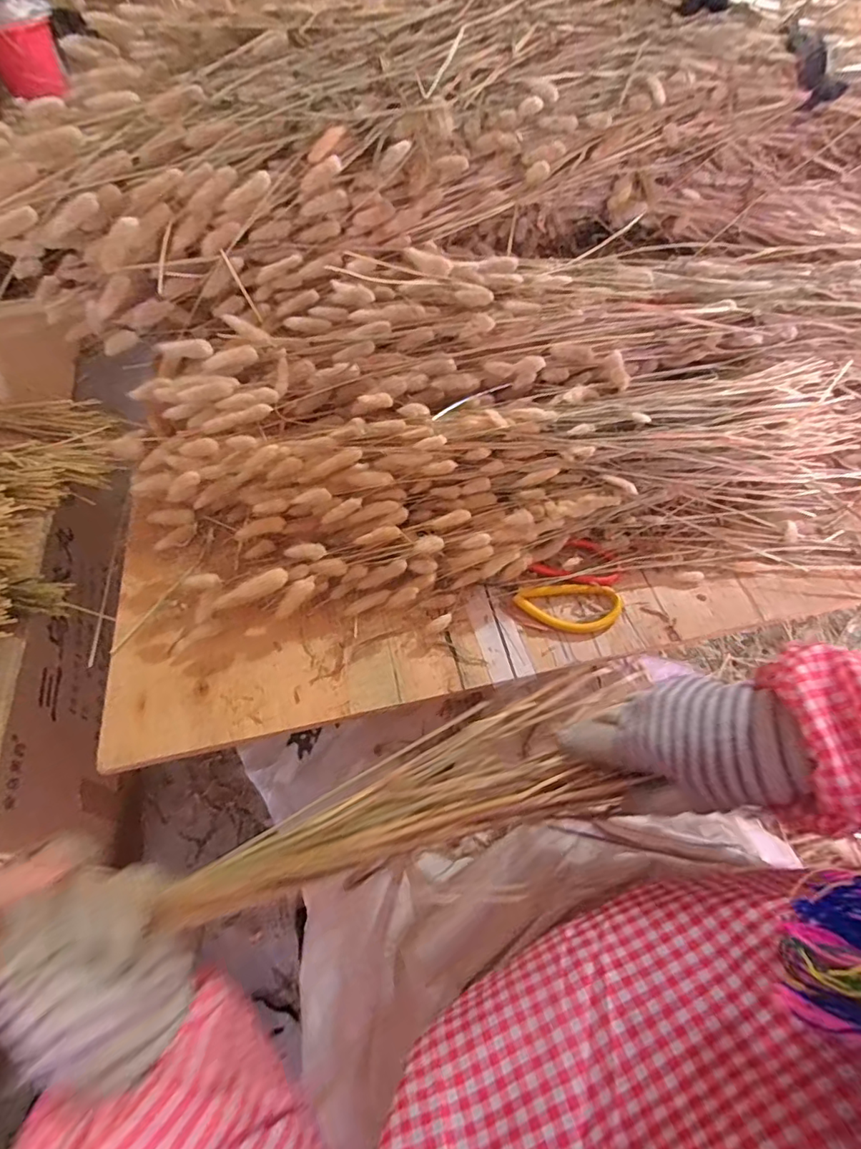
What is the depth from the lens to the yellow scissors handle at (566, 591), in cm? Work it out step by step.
Edges: (512, 603), (623, 610)
Actual size across the view ≈ 10.2 cm
Size in pixels = √((623 - 512)² + (610 - 603)²) = 111 px
Focal length ≈ 520 px
Depth = focal length · actual size / size in pixels = 520 · 10.2 / 111 = 47.8 cm
